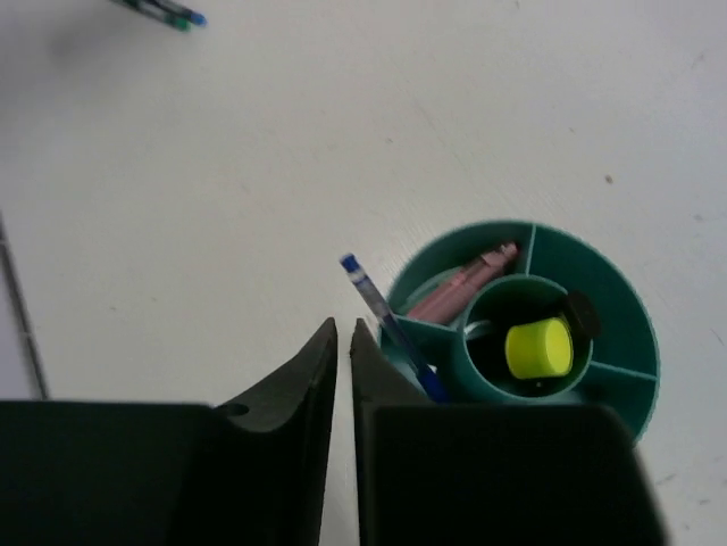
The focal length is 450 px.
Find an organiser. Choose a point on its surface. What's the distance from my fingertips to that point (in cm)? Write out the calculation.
Where the fingertips would meet: at (344, 329), depth: about 14.9 cm
Organiser: at (615, 372), depth: about 23.2 cm
Forward = object depth - fingertip depth = 23.2 - 14.9 = 8.3 cm
Right of the fingertips: about 13.9 cm
Down from the fingertips: about 3.2 cm
Total distance = sqrt(forward^2 + right^2 + down^2) = sqrt(8.3^2 + 13.9^2 + 3.2^2) = 16.5 cm
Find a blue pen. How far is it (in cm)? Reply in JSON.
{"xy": [365, 284], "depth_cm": 23.2}
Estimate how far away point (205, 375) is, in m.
0.340
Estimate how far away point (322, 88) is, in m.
0.420
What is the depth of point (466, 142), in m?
0.390
